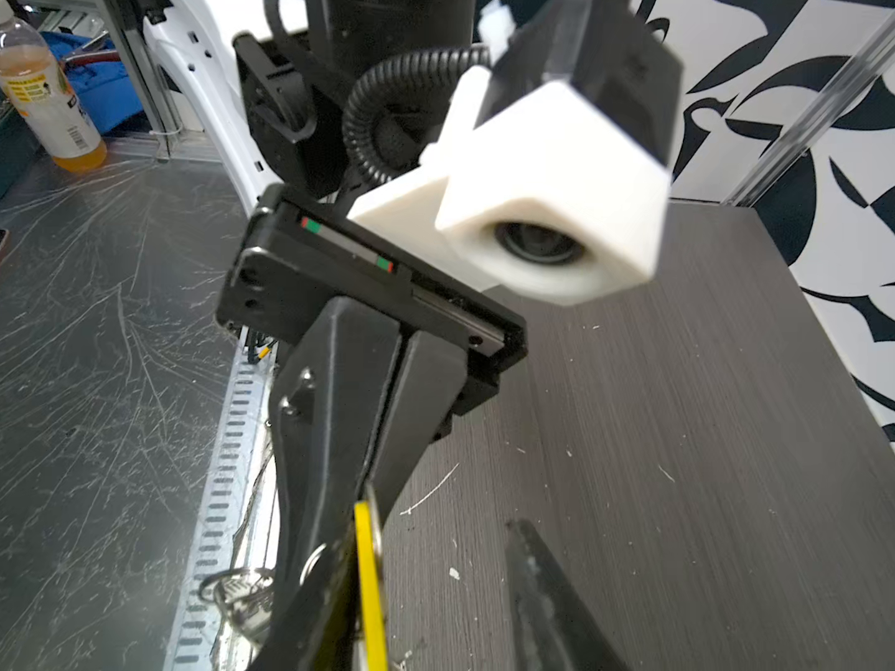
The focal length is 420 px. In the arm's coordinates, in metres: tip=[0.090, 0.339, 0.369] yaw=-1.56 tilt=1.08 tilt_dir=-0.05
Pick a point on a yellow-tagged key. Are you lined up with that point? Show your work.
Yellow-tagged key: at (370, 586)
Spot straight below the gripper: (389, 595)
Offset right in the picture ≈ -0.012 m
Offset up in the picture ≈ -0.008 m (measured in the arm's xy plane; from this camera angle, the point appears above the landing spot)
Picture right, in the arm's axes = (cos(yaw), sin(yaw)) = (cos(-1.56), sin(-1.56)) = (0.011, -1.000)
Picture up, in the arm's axes = (-sin(yaw), cos(yaw)) = (1.000, 0.011)
Move = offset right · picture right + offset up · picture up = -0.012 · (0.011, -1.000) + (-0.008) · (1.000, 0.011) = (-0.008, 0.012) m
Goal = tip + move = (0.090, 0.339) + (-0.008, 0.012) = (0.082, 0.351) m
Length of the move = √((-0.008)² + 0.012²) = 0.014 m
Lined up (within 0.02 m)? 0.014 < 0.02, so yes
